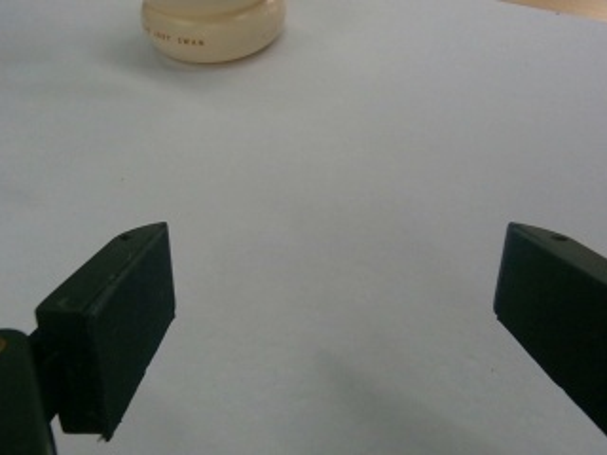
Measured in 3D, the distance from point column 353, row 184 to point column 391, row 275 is two inches.
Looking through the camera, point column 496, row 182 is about eight inches away.
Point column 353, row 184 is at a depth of eight inches.
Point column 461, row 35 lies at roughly twelve inches from the camera.
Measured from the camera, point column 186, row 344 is six inches away.
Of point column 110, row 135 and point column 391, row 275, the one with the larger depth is point column 110, row 135.
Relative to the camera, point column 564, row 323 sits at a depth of three inches.
